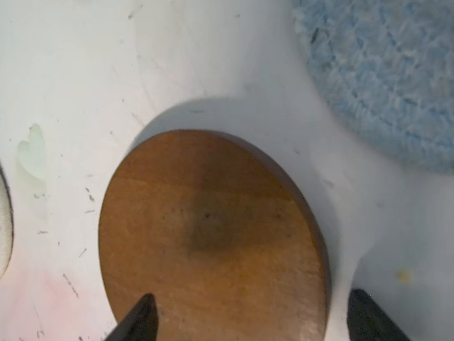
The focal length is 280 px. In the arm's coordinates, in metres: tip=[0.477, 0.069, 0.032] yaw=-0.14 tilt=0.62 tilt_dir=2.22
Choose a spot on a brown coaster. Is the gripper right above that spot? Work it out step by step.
Brown coaster: at (210, 222)
Spot straight below the gripper: (255, 295)
Offset right in the image ≈ -0.019 m
Offset up in the image ≈ 0.023 m
Image right, in the arm's axes = (cos(yaw), sin(yaw)) = (cos(-0.14), sin(-0.14)) = (0.990, -0.140)
Image up, in the arm's axes = (-sin(yaw), cos(yaw)) = (0.140, 0.990)
Move = offset right * image right + offset up * image up = -0.019 * (0.990, -0.140) + 0.023 * (0.140, 0.990) = (-0.016, 0.025) m
Goal = tip + move = (0.477, 0.069) + (-0.016, 0.025) = (0.461, 0.094) m
Length of the move = sqrt((-0.016)^2 + 0.025^2) = 0.030 m
Lined up (within 0.02 m)? 0.030 >= 0.02, so no
